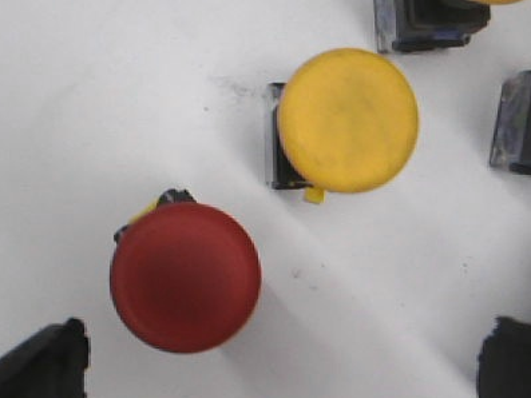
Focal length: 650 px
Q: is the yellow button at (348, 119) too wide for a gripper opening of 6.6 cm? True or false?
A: False
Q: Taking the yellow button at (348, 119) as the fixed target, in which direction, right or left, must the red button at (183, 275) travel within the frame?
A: right
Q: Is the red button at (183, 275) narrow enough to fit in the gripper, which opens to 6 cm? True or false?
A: True
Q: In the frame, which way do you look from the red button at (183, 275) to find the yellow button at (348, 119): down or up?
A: up
